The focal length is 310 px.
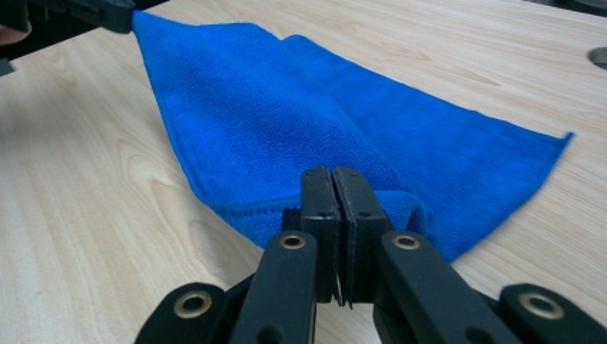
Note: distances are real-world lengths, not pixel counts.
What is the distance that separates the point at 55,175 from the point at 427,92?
0.335 meters

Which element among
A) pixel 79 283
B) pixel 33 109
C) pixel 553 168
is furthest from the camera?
pixel 33 109

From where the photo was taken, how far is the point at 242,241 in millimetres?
204

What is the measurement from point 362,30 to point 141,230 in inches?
12.70

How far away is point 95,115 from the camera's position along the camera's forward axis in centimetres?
31.5

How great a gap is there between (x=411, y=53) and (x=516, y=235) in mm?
219

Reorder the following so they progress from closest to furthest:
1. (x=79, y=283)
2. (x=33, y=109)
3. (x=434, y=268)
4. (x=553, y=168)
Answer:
(x=434, y=268) → (x=79, y=283) → (x=553, y=168) → (x=33, y=109)

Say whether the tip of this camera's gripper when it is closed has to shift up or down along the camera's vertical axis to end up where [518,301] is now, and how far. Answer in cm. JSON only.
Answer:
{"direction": "down", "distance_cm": 1.6}

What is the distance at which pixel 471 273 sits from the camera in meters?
0.177

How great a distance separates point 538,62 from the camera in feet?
0.989

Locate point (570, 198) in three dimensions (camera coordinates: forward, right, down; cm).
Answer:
(20.2, 17.5, 1.8)

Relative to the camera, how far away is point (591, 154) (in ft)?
0.733

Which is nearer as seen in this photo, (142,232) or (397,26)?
(142,232)

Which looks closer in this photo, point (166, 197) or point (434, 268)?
point (434, 268)

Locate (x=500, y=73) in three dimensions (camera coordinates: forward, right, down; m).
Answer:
(0.295, 0.189, -0.094)

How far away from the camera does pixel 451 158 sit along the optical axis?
23.0cm

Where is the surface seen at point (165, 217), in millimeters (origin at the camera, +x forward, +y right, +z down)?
(223, -99, 33)

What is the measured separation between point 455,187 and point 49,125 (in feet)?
1.237

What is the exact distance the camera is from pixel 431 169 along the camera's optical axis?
0.735ft

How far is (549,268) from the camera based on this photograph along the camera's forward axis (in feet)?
0.572

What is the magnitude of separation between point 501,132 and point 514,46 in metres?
0.143

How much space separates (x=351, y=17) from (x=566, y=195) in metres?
0.312

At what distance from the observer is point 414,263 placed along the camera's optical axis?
62 millimetres

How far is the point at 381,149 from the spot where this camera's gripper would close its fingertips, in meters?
0.142

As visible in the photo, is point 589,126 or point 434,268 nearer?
point 434,268

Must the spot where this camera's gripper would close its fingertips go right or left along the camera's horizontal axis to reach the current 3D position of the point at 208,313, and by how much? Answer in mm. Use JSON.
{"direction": "left", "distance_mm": 25}

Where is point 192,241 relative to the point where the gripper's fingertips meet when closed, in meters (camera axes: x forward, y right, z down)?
(0.095, -0.082, 0.040)
